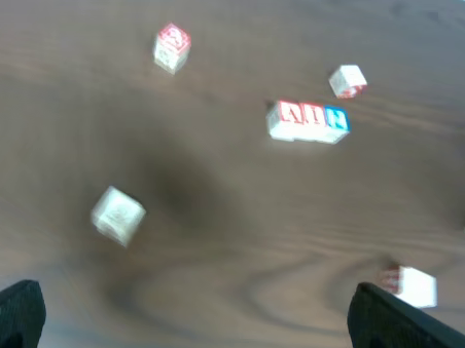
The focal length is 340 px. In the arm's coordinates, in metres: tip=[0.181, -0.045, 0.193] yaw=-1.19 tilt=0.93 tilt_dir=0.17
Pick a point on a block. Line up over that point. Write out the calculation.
Block: pixel (174, 41)
Spot straight below the gripper: (125, 325)
Gap right in the image ≈ 0.024 m
Gap up in the image ≈ 0.291 m
Image right, in the arm's axes = (cos(yaw), sin(yaw)) = (cos(-1.19), sin(-1.19)) = (0.372, -0.928)
Image up, in the arm's axes = (-sin(yaw), cos(yaw)) = (0.928, 0.372)
Move = gap right * image right + gap up * image up = 0.024 * (0.372, -0.928) + 0.291 * (0.928, 0.372) = (0.279, 0.086) m
Goal = tip + move = (0.181, -0.045) + (0.279, 0.086) = (0.460, 0.041) m
Distance to move = sqrt(0.279^2 + 0.086^2) = 0.292 m
Already lined up (within 0.02 m)? 0.292 >= 0.02, so no
